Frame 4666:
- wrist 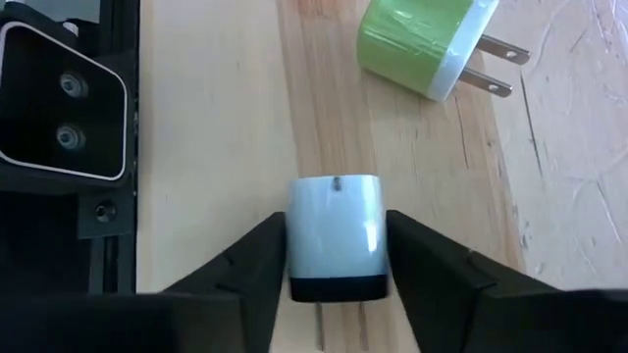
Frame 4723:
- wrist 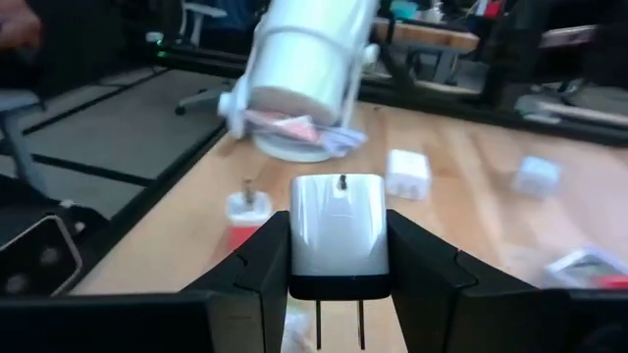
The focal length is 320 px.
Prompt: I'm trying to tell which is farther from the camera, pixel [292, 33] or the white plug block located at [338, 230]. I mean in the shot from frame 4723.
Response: pixel [292, 33]

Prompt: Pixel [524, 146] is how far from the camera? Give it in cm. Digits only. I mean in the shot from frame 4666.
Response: 11.1

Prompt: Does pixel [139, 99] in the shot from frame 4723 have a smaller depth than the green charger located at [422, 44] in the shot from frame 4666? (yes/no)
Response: no

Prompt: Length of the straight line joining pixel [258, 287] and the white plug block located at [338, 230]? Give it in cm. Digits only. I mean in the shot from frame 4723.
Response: 3.2

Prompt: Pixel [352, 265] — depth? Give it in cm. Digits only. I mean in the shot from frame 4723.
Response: 8.8

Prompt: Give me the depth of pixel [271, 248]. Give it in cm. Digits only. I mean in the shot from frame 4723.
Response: 7.8

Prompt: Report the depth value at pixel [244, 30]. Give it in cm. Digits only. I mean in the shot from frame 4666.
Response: 13.6

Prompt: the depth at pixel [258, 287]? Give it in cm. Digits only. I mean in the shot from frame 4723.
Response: 6.2

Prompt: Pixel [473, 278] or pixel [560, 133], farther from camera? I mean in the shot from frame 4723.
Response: pixel [560, 133]

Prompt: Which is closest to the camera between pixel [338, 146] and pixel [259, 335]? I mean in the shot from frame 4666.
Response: pixel [259, 335]

